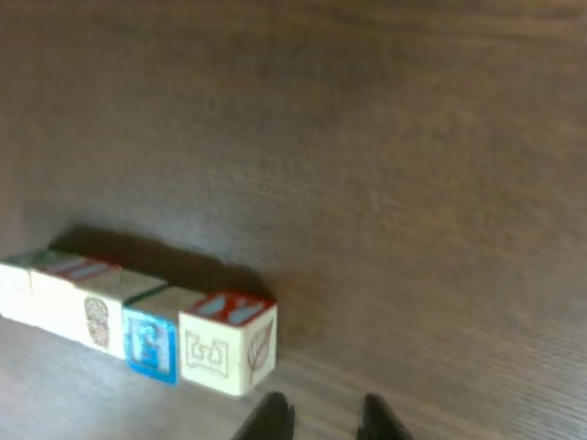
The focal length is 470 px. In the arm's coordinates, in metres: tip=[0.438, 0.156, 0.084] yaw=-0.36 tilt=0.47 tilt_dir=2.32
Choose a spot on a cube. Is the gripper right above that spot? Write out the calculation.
Cube: pixel (13, 268)
Spot straight below the gripper: (420, 292)
Gap right in the picture ≈ -0.195 m
Gap up in the picture ≈ -0.008 m (as if seen from straight overhead; perspective puts the point's pixel above the landing spot)
Picture right, in the arm's axes = (cos(yaw), sin(yaw)) = (cos(-0.36), sin(-0.36)) = (0.936, -0.352)
Picture up, in the arm's axes = (-sin(yaw), cos(yaw)) = (0.352, 0.936)
Move = gap right · picture right + gap up · picture up = -0.195 · (0.936, -0.352) + (-0.008) · (0.352, 0.936) = (-0.185, 0.061) m
New position = tip + move = (0.438, 0.156) + (-0.185, 0.061) = (0.253, 0.217) m
Length of the move = √((-0.185)² + 0.061²) = 0.195 m
Lined up (within 0.02 m)? 0.195 ≥ 0.02, so no
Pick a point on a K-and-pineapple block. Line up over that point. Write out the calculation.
K-and-pineapple block: pixel (228, 327)
Spot straight below the gripper: (420, 292)
Gap right in the picture ≈ -0.067 m
Gap up in the picture ≈ -0.016 m
Picture right, in the arm's axes = (cos(yaw), sin(yaw)) = (cos(-0.36), sin(-0.36)) = (0.936, -0.352)
Picture up, in the arm's axes = (-sin(yaw), cos(yaw)) = (0.352, 0.936)
Move = gap right · picture right + gap up · picture up = -0.067 · (0.936, -0.352) + (-0.016) · (0.352, 0.936) = (-0.068, 0.009) m
New position = tip + move = (0.438, 0.156) + (-0.068, 0.009) = (0.370, 0.165) m
Length of the move = √((-0.068)² + 0.009²) = 0.069 m
Lined up already (within 0.02 m)? 0.069 ≥ 0.02, so no
